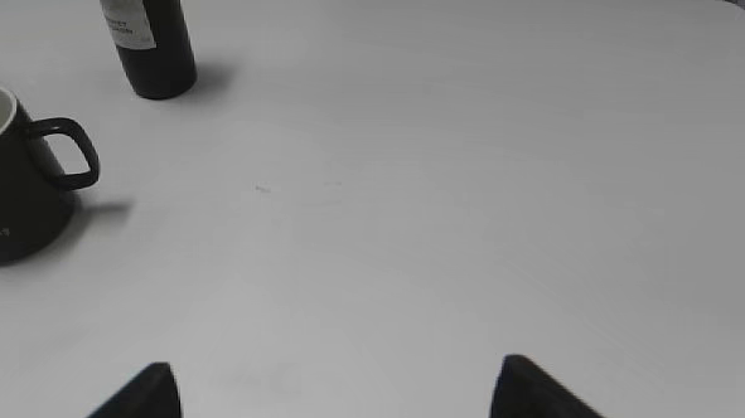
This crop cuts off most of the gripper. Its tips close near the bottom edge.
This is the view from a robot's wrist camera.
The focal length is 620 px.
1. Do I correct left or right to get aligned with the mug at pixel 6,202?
left
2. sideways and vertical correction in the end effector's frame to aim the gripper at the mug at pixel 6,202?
left 20.1cm, down 4.4cm
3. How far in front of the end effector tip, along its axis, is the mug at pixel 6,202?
28.0cm
